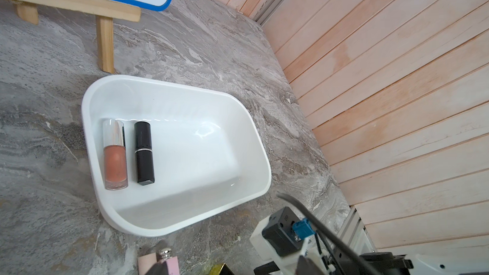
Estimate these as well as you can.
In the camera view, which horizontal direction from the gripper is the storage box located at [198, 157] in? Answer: left
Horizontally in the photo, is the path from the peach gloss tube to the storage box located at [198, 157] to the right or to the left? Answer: right
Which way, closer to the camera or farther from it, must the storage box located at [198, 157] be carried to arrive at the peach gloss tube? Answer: closer
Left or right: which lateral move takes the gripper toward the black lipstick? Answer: left
